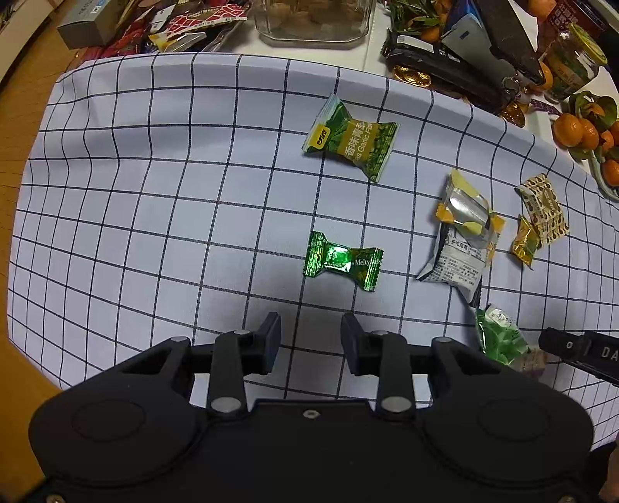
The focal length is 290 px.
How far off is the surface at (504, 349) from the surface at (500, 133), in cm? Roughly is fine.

19

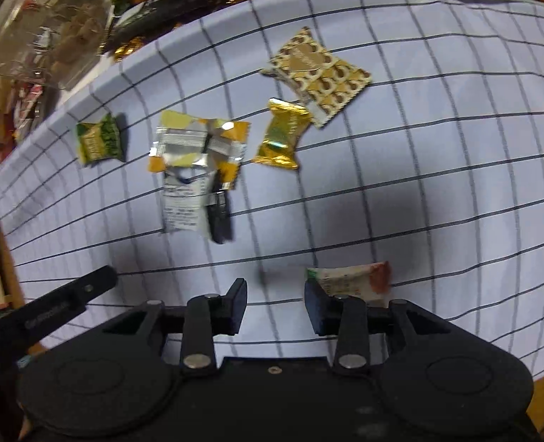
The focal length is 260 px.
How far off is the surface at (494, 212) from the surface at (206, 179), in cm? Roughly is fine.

21

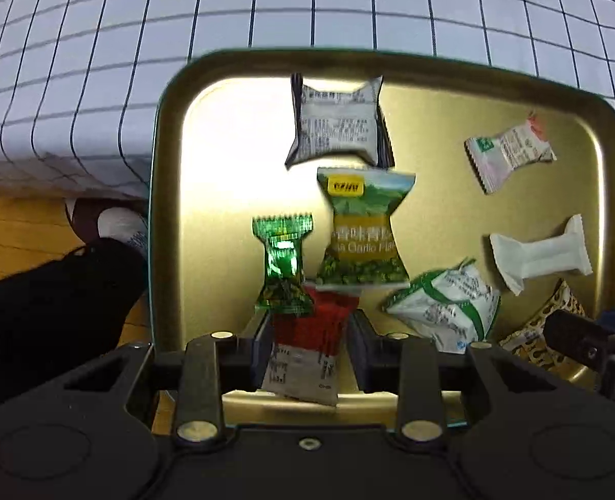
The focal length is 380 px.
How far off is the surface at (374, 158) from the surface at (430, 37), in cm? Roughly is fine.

11

